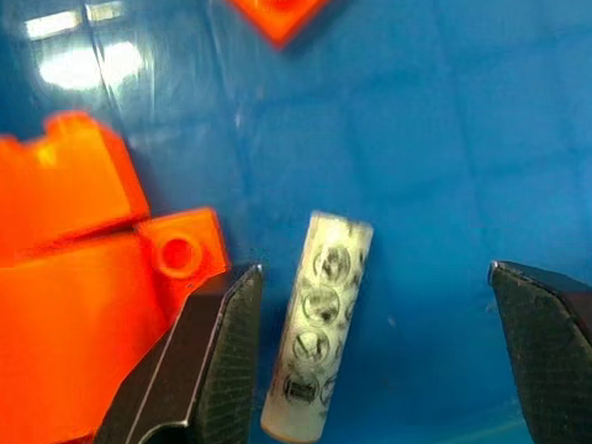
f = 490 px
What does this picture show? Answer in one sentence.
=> It shows a close view of a pale bar with circular markings on a blue surface, with orange pieces nearby and dark gripper fingers at the edges.
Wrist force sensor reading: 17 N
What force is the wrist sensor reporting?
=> The wrist sensor reports a force of 17 N.
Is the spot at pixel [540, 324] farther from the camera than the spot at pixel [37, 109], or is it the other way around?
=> spot at pixel [37, 109]
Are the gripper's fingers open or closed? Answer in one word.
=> Open
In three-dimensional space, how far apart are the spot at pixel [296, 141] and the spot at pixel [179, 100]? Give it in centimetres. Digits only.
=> 2.9
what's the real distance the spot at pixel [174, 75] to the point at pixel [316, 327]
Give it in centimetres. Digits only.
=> 6.6
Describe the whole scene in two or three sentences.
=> A narrow whitish bar marked with a row of dark circles lies on a shiny blue surface with faint grid lines. Bright orange plastic-looking pieces sit on the left, and part of another is at the top. Two dark gripper fingers reach in from the lower left and the right.
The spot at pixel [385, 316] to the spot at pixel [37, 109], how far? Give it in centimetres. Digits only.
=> 9.3
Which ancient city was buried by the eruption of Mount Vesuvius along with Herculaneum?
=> Pompeii
